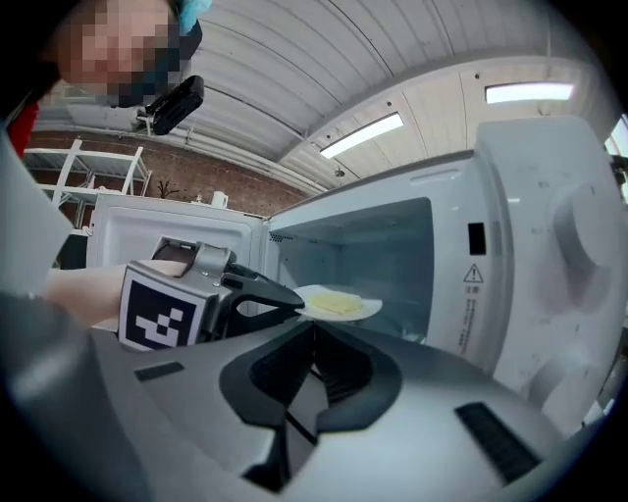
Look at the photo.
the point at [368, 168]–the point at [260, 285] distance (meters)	3.1
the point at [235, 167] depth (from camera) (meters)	2.1
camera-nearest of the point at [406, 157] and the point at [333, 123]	point at [333, 123]
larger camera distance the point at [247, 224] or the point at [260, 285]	point at [247, 224]
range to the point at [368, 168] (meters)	2.6
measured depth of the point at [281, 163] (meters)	2.3
